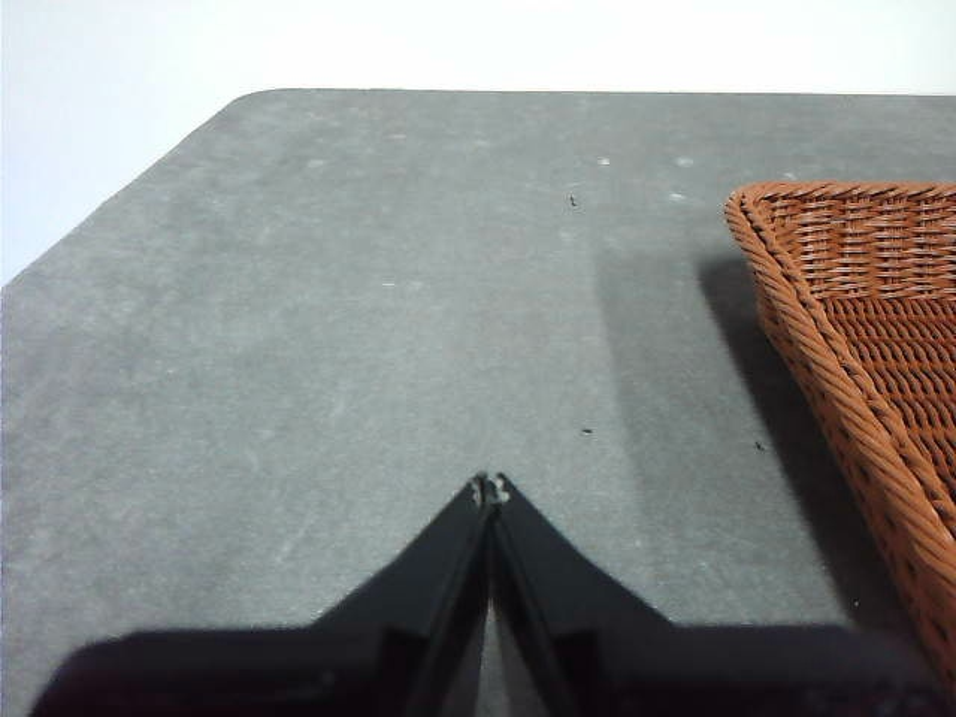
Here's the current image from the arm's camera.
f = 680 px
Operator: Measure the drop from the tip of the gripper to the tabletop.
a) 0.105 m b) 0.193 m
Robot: a
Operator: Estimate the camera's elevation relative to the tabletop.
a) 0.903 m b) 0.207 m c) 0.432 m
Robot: b
